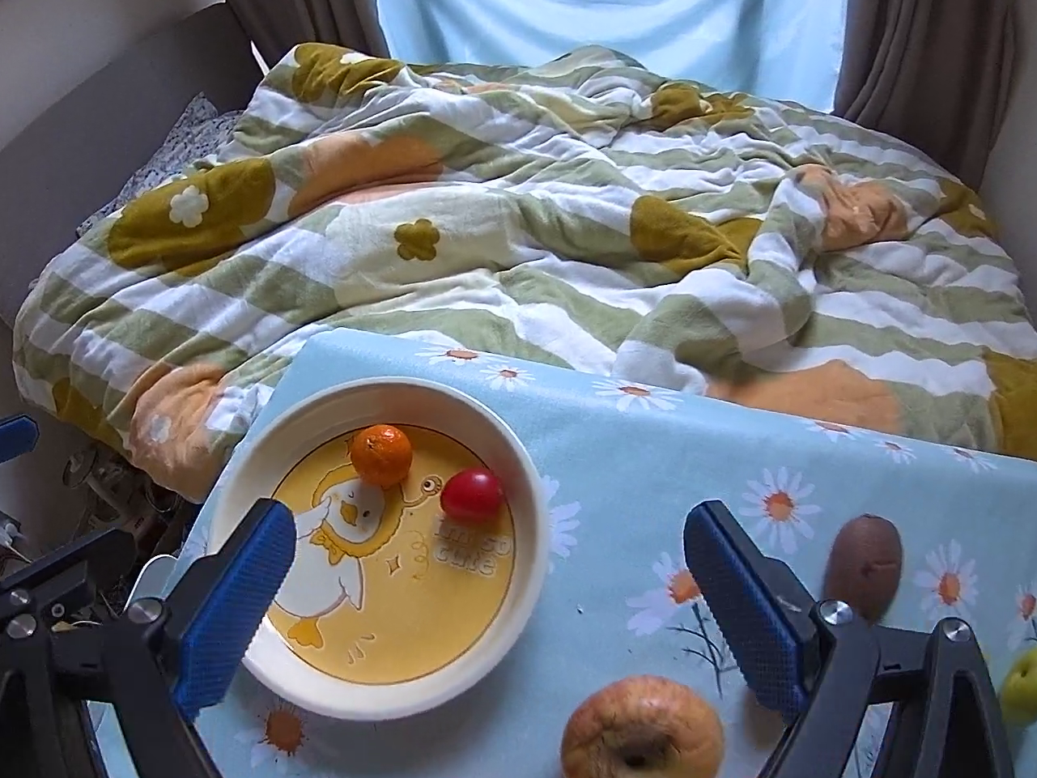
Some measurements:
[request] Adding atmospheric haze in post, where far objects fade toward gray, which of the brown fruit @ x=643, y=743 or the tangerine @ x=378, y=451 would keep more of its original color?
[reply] The brown fruit
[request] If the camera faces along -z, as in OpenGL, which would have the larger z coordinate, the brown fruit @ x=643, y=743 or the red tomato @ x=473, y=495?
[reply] The brown fruit
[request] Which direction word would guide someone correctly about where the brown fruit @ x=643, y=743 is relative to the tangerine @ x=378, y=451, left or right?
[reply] Right
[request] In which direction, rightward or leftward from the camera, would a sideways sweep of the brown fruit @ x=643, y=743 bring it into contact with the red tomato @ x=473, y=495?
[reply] Leftward
